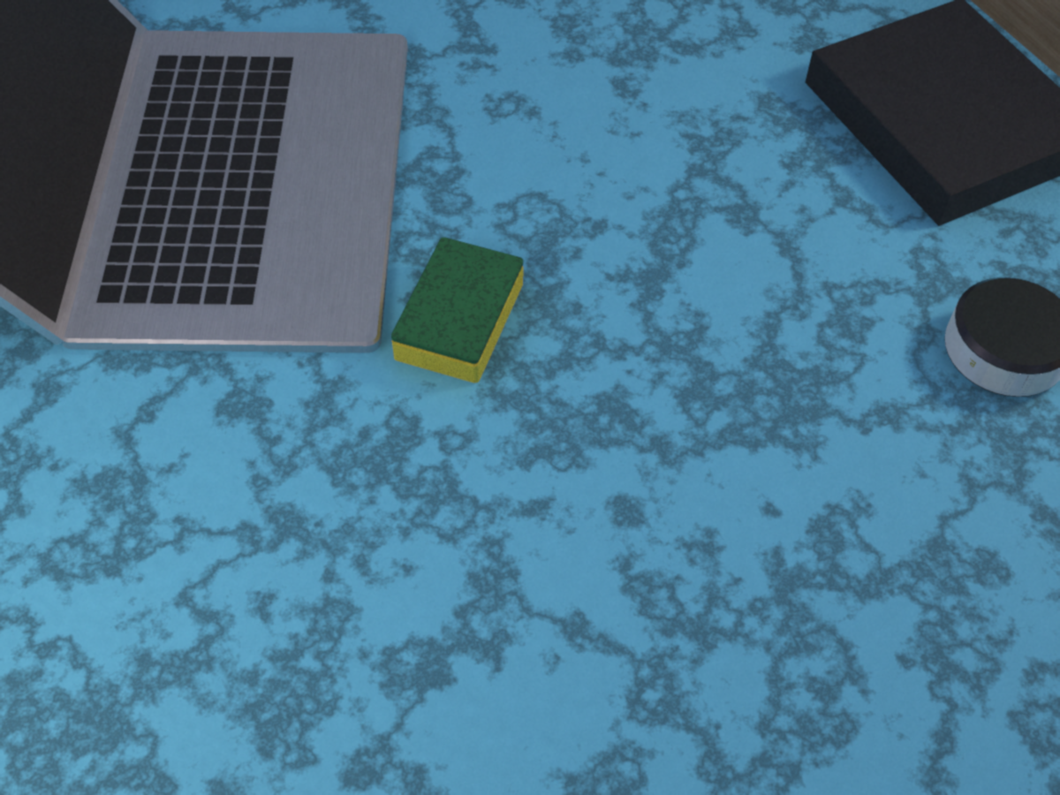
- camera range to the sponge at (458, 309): 91.6 cm
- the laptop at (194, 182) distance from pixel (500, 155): 23.7 cm
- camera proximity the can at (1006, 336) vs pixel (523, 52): the can at (1006, 336)
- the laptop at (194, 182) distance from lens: 100.5 cm
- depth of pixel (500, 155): 104.4 cm
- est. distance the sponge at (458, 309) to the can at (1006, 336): 37.6 cm
